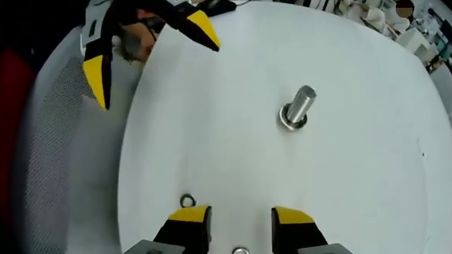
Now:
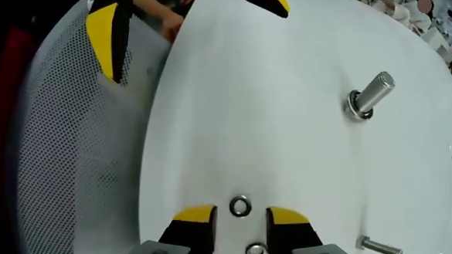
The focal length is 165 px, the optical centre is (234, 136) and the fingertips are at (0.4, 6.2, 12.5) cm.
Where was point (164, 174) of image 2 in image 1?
[140, 183]
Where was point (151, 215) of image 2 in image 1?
[132, 219]
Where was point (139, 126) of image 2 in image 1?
[119, 141]
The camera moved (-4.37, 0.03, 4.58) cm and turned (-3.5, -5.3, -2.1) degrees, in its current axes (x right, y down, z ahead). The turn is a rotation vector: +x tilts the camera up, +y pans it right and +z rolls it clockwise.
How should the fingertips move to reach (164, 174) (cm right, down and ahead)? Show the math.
In image 1: (140, 183)
Lens distortion: too large to triangulate
Depth by eye ≈ 14.9 cm
Right of the camera ≈ -6.8 cm
Down from the camera ≈ 3.7 cm
Offset = (right, down, depth) − fingertips = (-6.8, 3.7, 14.9) − (0.4, 6.2, 12.5) = (-7.2, -2.5, 2.4) cm
Would closing now pinch that exact spot? no
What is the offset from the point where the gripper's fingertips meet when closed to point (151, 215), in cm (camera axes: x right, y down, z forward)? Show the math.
In image 1: (132, 219)
Lens distortion: too large to triangulate
Depth by eye ≈ 13.7 cm
Right of the camera ≈ -8.4 cm
Down from the camera ≈ 7.9 cm
Offset = (right, down, depth) − fingertips = (-8.4, 7.9, 13.7) − (0.4, 6.2, 12.5) = (-8.8, 1.7, 1.2) cm
Would closing now pinch that exact spot? no
